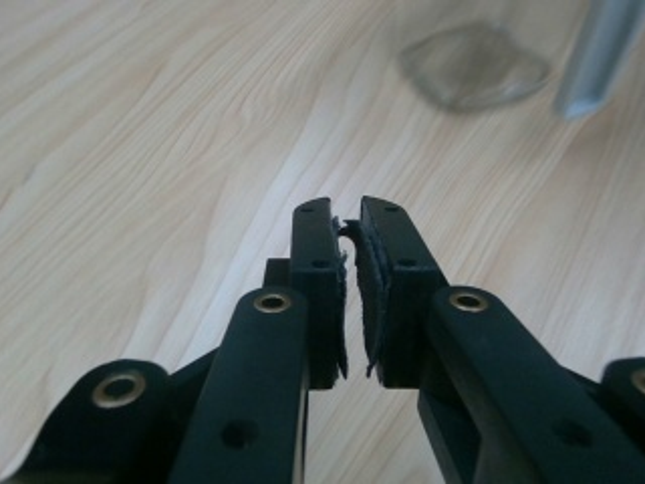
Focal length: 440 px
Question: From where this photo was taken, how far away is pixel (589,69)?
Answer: Approximately 16.5 centimetres

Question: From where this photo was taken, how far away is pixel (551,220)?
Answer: Approximately 18.3 centimetres

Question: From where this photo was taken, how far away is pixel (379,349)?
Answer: Approximately 8.6 centimetres

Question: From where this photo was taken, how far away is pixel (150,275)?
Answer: Approximately 18.5 centimetres

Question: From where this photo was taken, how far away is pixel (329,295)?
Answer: Approximately 8.3 centimetres

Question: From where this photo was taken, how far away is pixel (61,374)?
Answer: Approximately 16.5 centimetres

